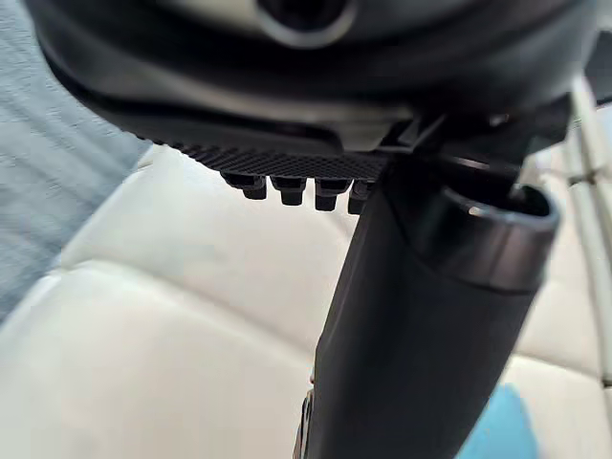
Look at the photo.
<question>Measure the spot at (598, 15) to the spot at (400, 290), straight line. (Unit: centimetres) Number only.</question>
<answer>4.7</answer>
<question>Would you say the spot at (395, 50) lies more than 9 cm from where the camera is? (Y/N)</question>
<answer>N</answer>
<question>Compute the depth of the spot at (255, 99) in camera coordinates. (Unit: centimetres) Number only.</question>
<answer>4.9</answer>
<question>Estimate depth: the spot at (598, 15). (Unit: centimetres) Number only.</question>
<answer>3.6</answer>
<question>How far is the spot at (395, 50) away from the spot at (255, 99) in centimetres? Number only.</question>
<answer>2.4</answer>
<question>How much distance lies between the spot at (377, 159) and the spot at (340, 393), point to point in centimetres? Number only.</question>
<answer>5.1</answer>
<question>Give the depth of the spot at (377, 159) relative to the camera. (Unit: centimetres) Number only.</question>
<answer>6.0</answer>
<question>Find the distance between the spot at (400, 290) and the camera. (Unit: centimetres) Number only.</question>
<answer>5.0</answer>
